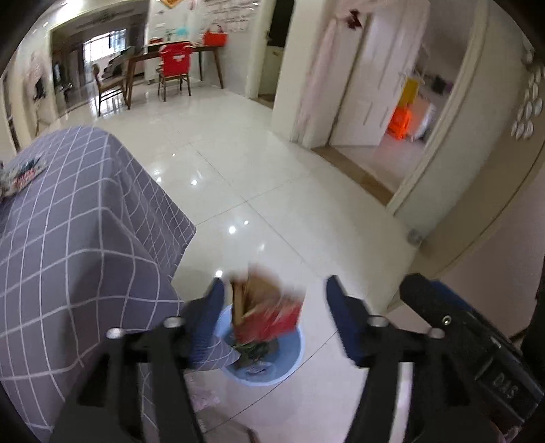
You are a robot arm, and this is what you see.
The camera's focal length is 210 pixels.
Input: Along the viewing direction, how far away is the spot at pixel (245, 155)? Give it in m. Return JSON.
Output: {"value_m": 1.403}
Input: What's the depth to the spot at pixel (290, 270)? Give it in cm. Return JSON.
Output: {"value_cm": 88.5}
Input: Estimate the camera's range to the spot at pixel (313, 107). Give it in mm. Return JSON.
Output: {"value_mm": 1341}
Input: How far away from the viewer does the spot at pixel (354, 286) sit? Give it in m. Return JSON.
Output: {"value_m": 0.886}
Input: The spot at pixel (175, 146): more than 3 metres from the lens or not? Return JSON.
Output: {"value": false}
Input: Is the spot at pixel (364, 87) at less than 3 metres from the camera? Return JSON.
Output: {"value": true}
